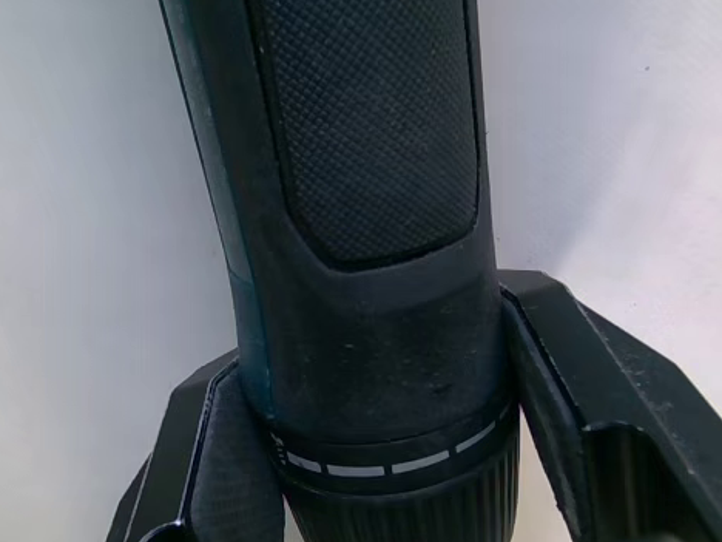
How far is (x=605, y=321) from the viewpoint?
74 mm

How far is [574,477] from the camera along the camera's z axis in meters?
0.064

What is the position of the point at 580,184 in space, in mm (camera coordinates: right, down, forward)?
(36, -14, 100)

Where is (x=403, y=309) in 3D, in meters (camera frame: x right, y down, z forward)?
(0.005, 0.004, 0.069)

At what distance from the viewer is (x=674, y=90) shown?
93mm

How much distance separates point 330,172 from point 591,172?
54mm

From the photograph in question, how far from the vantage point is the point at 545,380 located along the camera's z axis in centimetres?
6.8

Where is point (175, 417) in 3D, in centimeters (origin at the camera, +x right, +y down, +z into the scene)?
(-2.3, 1.8, 7.4)

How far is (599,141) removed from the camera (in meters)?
0.097

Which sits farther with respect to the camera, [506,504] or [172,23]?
[506,504]

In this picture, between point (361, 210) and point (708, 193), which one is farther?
point (708, 193)

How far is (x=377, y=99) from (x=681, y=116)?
5.8cm

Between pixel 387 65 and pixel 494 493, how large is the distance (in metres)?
0.059

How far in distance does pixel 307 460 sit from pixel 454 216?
0.037 metres

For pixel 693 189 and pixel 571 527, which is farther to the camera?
pixel 693 189

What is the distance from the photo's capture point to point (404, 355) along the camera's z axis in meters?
0.071

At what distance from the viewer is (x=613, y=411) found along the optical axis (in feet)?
0.202

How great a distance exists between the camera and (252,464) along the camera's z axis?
79 mm

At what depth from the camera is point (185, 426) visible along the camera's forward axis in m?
0.072

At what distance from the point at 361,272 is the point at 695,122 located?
0.208 ft
